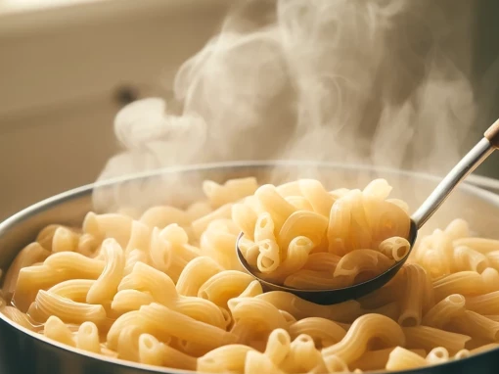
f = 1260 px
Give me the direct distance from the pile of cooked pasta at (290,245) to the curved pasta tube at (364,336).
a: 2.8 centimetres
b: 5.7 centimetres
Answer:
b
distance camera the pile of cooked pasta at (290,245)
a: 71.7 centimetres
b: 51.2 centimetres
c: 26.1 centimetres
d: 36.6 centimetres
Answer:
b
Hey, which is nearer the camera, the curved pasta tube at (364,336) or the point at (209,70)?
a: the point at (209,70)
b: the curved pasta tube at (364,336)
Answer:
b
